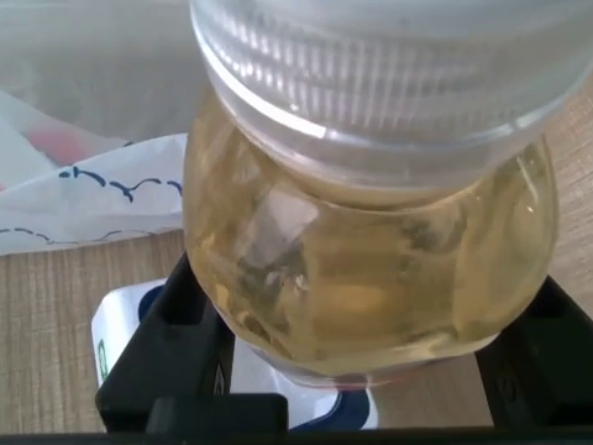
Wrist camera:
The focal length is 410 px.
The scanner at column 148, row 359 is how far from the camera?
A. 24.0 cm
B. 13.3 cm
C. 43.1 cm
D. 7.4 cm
D
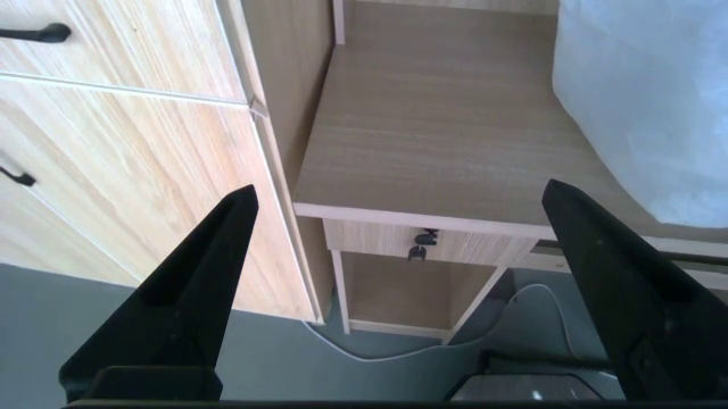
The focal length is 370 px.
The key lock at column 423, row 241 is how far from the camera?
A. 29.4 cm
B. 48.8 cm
B
